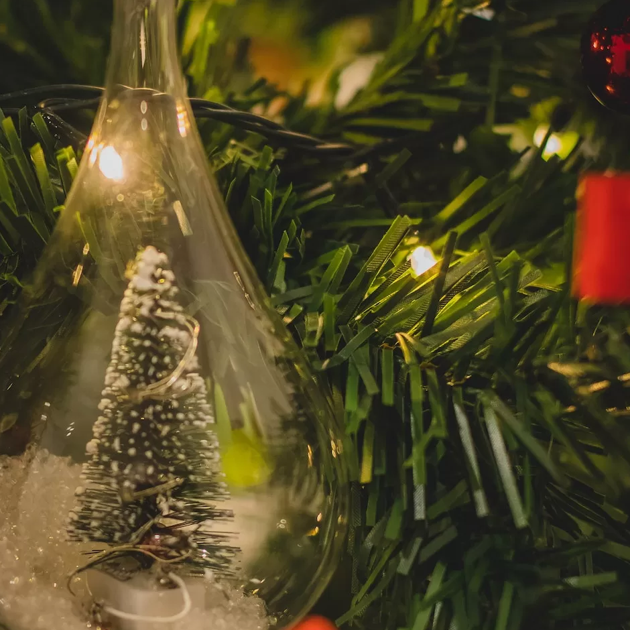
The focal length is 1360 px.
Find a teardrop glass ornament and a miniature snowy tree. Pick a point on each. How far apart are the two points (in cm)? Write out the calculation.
Teardrop glass ornament: at (143, 407), depth ≈ 24.3 cm
Miniature snowy tree: at (155, 438), depth ≈ 24.2 cm
Gap in the image plane ≈ 0.6 cm
Depth gap = 24.3 − 24.2 = 0.1 cm
Total distance = √(gap in the image plane² + depth gap²) = √(0.6² + 0.1²) = 0.6 cm
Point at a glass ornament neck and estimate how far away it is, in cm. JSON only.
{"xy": [145, 8], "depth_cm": 25.5}
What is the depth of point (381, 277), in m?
0.272
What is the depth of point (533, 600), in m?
0.238
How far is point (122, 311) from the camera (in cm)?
24.8
